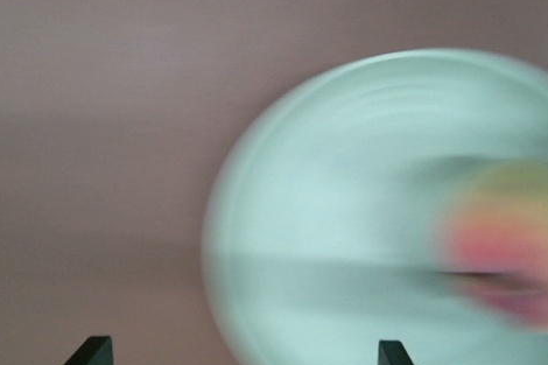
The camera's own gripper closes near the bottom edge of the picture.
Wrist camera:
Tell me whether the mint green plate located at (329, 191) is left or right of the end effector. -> right
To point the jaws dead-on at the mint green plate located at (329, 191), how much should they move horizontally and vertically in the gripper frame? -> 4.0 cm to the right, 4.5 cm up
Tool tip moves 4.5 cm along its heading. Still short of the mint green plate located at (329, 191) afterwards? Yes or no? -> yes
